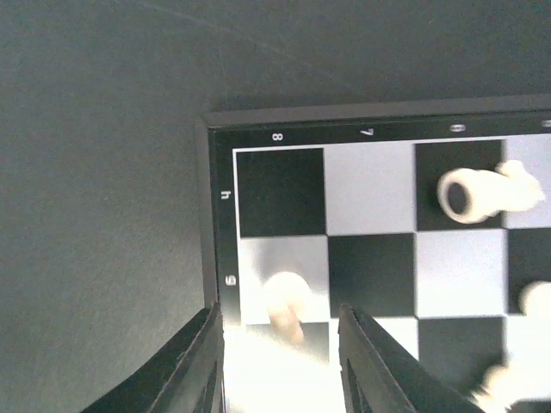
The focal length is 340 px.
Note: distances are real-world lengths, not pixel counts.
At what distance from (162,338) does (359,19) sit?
15.5 centimetres

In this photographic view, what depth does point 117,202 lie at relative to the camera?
0.142m

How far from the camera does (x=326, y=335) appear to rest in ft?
0.408

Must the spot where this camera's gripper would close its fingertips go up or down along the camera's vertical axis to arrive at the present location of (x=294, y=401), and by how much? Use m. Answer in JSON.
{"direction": "down", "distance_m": 0.040}

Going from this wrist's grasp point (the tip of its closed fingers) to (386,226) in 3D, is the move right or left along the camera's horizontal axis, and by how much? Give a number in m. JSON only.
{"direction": "right", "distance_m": 0.038}

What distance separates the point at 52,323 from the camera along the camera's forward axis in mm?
147

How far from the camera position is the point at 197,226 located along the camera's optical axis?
0.141m

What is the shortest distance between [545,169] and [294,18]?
108mm

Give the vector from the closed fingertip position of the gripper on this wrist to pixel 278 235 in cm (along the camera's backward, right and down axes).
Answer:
(-2.7, 0.0, -2.3)

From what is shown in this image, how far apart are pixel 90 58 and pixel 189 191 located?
0.226 feet

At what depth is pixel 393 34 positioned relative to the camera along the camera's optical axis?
13.1 centimetres

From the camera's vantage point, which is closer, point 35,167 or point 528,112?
point 528,112

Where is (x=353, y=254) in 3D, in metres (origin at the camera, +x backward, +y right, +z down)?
(-0.122, 0.029, 0.017)

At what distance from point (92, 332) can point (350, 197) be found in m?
0.125

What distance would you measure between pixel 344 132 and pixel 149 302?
10.6cm

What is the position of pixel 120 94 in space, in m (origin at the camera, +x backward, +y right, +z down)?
(-0.139, -0.063, -0.047)

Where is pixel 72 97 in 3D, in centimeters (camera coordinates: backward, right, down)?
(-14.0, -8.4, -4.6)

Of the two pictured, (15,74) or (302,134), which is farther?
(15,74)

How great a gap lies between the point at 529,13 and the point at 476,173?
0.075 metres

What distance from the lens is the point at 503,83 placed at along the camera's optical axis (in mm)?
130

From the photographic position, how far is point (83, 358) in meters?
0.148

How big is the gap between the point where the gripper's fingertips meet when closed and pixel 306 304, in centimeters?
3.0

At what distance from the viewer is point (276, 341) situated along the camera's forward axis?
126 millimetres

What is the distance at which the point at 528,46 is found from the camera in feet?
0.421
